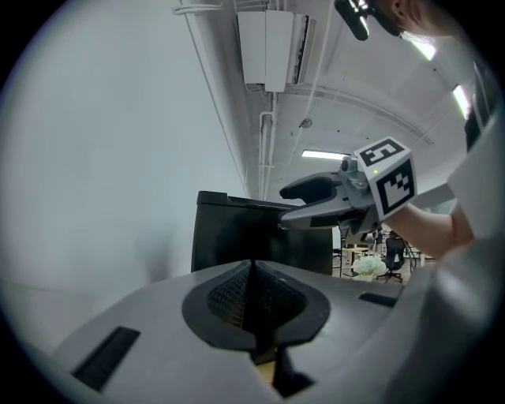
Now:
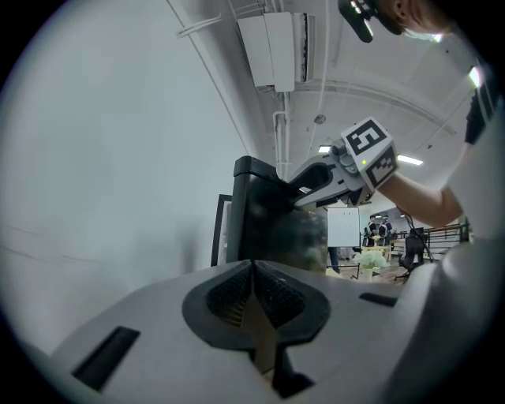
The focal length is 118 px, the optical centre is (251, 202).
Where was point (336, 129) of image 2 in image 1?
[321, 135]
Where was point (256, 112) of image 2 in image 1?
[243, 111]
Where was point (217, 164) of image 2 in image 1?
[198, 160]
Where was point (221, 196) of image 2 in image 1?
[200, 194]
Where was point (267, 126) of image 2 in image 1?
[253, 127]
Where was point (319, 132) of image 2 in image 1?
[304, 136]
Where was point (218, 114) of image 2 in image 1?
[204, 104]
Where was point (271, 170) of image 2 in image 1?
moved
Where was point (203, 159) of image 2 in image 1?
[181, 152]
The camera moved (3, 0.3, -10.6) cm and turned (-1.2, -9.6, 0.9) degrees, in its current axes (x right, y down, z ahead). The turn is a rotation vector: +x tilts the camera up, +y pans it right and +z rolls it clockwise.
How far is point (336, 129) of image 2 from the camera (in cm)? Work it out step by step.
Match in image 1: (321, 135)
Lens distortion: too large to triangulate
Estimated depth ~ 211.1 cm
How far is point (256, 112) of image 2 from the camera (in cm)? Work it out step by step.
Match in image 1: (243, 111)
Lens distortion: too large to triangulate
Estimated depth ~ 188.7 cm
